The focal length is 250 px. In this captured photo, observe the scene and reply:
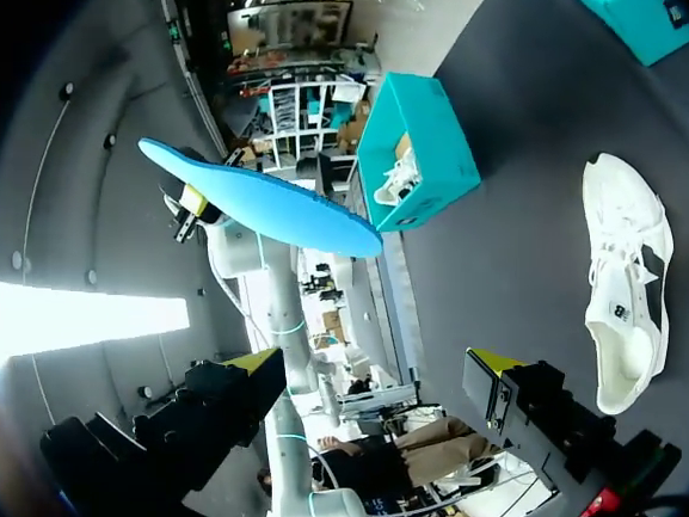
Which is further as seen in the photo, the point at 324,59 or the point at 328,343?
the point at 328,343

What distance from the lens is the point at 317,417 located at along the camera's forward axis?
174.8cm

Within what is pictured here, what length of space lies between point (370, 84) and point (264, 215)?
11.613 feet

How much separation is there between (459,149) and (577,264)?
0.313m

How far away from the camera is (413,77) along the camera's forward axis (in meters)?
0.452

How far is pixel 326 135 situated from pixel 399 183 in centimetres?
424.0

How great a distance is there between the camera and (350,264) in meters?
2.045

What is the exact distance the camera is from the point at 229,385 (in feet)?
0.243

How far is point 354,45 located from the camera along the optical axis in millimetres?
2570

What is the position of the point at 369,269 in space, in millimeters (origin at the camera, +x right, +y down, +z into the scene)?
(148, 64, 1482)

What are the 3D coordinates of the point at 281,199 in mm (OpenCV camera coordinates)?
(-43, -39, 161)

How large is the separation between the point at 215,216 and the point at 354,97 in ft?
11.794

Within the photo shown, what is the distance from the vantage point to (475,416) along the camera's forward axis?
21.17 inches

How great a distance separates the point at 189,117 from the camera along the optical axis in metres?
2.767

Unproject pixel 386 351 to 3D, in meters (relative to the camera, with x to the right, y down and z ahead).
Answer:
(0.243, 0.564, 1.429)

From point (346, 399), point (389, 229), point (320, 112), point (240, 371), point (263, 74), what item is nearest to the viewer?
point (240, 371)

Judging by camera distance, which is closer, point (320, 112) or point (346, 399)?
point (346, 399)

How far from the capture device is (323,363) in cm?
164.3

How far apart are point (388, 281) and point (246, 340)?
4213mm

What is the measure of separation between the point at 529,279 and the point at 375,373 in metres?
2.716

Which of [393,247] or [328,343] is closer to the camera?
[393,247]

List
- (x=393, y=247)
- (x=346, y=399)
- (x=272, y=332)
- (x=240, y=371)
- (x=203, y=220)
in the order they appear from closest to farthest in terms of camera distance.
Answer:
(x=240, y=371)
(x=203, y=220)
(x=272, y=332)
(x=393, y=247)
(x=346, y=399)

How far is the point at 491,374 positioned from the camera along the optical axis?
0.075 metres
